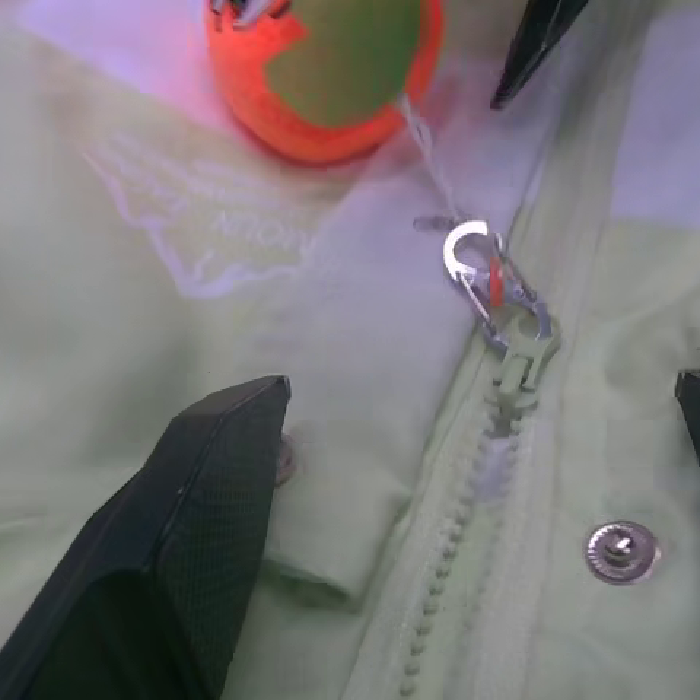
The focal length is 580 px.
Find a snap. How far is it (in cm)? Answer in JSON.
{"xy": [623, 549], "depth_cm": 9.0}
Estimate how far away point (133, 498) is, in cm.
6.5
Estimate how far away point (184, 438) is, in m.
0.073
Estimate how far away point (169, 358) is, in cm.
11.0
